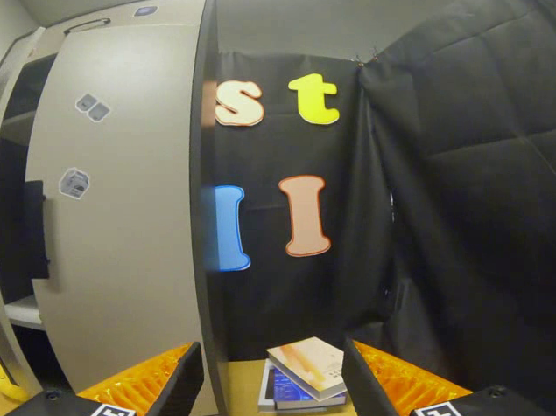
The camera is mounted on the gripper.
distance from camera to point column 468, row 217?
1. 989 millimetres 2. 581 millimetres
2
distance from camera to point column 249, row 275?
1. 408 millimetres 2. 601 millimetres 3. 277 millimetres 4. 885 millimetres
4
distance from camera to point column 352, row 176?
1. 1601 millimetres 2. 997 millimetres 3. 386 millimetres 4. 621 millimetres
2
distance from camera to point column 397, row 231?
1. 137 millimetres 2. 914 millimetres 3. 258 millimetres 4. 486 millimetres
2
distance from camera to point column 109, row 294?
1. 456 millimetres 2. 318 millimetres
2
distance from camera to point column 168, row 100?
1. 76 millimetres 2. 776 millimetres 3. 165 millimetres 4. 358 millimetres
4
